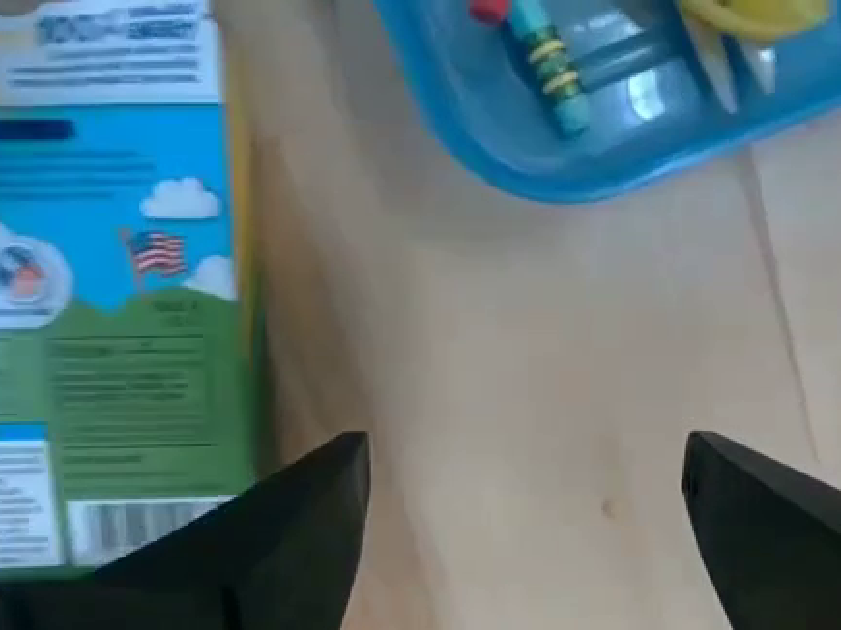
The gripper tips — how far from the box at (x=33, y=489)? 8.6 cm
